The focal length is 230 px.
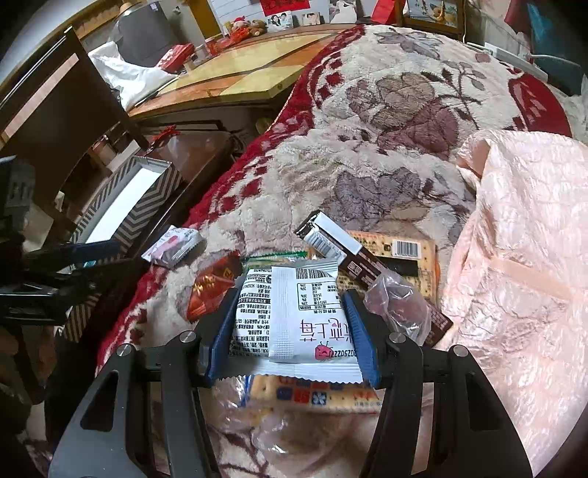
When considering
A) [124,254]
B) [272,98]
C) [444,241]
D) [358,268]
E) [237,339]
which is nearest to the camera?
[237,339]

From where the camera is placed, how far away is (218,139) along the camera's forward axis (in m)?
0.347

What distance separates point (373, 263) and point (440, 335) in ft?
0.272

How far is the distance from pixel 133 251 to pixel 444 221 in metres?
0.389

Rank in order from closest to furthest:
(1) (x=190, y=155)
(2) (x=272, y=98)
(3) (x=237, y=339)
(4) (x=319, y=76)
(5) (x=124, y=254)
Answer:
(3) (x=237, y=339)
(5) (x=124, y=254)
(4) (x=319, y=76)
(1) (x=190, y=155)
(2) (x=272, y=98)

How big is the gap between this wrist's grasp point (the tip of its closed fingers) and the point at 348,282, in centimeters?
5.5

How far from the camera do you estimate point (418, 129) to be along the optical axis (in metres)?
0.244

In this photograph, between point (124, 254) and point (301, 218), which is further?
point (124, 254)

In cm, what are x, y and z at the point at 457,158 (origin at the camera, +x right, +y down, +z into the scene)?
(21.9, -10.8, 22.5)

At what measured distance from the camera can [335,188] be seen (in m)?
0.236

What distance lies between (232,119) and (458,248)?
622mm

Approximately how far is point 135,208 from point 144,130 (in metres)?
1.181

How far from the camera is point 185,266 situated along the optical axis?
0.230 meters

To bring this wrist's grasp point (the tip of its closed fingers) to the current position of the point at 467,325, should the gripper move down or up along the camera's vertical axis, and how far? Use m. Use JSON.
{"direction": "down", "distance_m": 0.020}

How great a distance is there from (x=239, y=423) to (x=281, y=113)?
43.3 centimetres

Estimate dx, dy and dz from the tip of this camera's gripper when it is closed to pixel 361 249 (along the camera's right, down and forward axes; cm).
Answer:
(4.9, -3.0, 2.8)

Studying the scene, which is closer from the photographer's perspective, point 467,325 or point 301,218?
point 467,325

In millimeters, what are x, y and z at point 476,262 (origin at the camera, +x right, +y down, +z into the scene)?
(154, 18, 142)

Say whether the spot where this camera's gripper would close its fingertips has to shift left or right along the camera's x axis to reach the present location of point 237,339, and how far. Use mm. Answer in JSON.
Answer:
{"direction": "left", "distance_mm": 24}

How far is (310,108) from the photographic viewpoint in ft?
1.094

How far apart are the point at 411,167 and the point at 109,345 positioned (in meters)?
0.456

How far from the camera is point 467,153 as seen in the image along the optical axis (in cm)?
19.7

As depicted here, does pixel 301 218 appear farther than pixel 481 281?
Yes

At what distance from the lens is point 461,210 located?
0.631 feet

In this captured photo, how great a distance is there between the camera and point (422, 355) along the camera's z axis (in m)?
0.063

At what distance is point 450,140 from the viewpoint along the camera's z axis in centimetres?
22.3

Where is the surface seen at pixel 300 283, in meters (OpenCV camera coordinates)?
(0.004, 0.022, 0.114)
